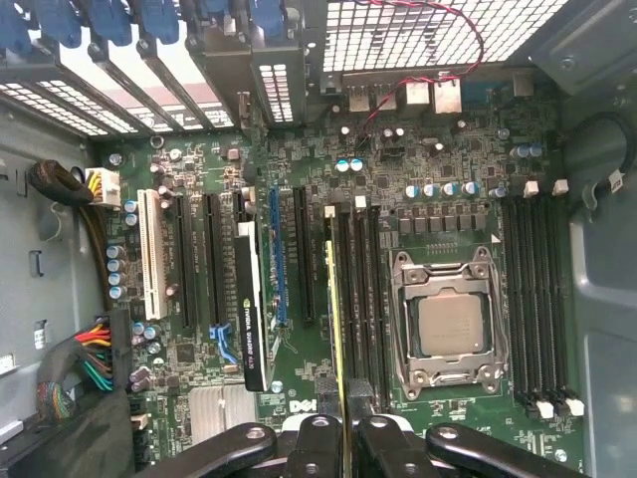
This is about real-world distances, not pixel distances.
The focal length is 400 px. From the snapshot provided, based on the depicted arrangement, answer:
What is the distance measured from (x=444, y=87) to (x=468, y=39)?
1.52 inches

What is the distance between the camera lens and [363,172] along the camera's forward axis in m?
0.274

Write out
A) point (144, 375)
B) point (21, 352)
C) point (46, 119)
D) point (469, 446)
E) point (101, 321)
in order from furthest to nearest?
point (144, 375) → point (101, 321) → point (46, 119) → point (21, 352) → point (469, 446)

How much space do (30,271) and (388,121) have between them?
9.20 inches

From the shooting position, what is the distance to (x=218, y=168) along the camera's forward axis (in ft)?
0.896

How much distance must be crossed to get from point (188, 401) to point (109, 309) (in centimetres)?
8.1

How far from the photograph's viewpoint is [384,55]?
0.219 m

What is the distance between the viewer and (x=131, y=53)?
16.5cm

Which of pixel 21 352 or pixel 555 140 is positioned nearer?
pixel 21 352

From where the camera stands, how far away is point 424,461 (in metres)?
0.089

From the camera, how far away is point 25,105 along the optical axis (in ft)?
0.652

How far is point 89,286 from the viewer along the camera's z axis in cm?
25.7

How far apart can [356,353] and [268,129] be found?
0.541ft

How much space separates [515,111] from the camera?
10.85 inches

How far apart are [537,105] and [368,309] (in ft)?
0.614

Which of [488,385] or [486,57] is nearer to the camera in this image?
[486,57]

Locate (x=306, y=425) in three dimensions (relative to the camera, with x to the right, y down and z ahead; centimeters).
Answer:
(-0.3, 5.1, 11.1)

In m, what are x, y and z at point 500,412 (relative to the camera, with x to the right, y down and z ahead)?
(0.129, 0.118, 0.275)

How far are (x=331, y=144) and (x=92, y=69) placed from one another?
0.150 metres

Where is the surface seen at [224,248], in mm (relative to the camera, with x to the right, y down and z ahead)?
(-64, 2, 272)

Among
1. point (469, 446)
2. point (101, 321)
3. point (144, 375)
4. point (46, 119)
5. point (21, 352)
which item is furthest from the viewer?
point (144, 375)

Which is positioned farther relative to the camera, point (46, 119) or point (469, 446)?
point (46, 119)

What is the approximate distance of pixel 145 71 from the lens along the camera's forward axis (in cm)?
17.9
